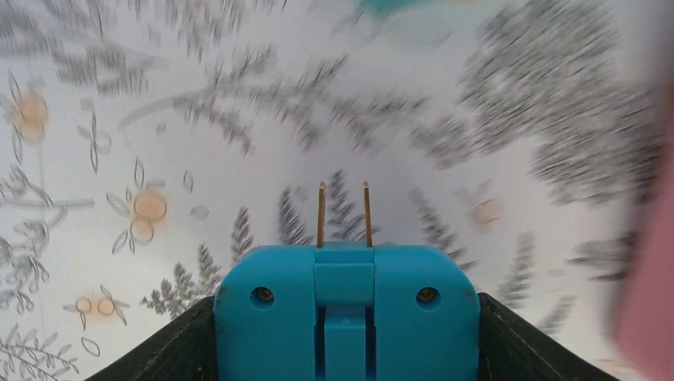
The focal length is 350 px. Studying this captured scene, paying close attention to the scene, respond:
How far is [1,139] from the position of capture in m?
0.131

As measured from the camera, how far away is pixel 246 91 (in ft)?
0.412

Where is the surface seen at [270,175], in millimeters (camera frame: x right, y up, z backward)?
(-25, 5, -127)

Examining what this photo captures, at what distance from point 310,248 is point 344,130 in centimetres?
5.3

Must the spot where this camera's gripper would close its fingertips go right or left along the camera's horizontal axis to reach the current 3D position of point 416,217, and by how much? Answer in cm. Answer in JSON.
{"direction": "right", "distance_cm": 2.7}

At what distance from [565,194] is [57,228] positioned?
0.191m

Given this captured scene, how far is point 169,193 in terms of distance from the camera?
0.424ft

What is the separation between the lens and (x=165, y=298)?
0.132m

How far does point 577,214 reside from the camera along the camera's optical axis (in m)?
0.122

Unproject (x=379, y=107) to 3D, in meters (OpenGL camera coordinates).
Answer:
(0.015, 0.029, -0.123)

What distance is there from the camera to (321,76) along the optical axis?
124mm

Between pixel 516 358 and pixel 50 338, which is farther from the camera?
pixel 50 338

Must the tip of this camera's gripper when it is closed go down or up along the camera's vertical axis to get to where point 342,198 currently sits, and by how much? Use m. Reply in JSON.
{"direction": "up", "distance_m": 0.031}

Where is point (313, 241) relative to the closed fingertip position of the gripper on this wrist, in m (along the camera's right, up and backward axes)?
(-0.011, 0.015, -0.032)

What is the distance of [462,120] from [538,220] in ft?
0.149

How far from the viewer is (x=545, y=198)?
0.401 ft

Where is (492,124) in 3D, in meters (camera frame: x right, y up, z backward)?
(0.055, 0.023, -0.122)

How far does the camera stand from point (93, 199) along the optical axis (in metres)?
0.131

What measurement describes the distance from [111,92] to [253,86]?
2.14 inches

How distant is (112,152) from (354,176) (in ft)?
0.303

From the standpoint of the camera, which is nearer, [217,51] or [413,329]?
[413,329]

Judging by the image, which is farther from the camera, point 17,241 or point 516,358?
point 17,241

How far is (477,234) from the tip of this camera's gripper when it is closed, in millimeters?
59

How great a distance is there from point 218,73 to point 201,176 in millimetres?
38

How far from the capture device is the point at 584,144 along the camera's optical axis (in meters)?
0.120
